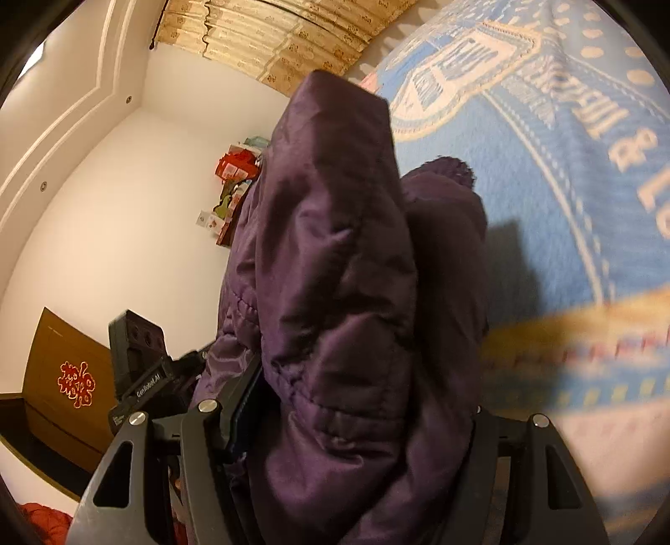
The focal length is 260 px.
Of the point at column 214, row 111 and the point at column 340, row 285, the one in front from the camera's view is the point at column 340, row 285.
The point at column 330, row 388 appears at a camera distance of 6.4 cm.
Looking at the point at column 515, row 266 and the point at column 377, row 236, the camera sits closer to the point at column 377, row 236.
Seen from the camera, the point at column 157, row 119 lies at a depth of 179.7 cm.
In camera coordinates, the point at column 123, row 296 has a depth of 138.2 cm.
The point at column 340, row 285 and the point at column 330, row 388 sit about 2.7 cm from each other.
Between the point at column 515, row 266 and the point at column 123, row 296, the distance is 205.1 cm.
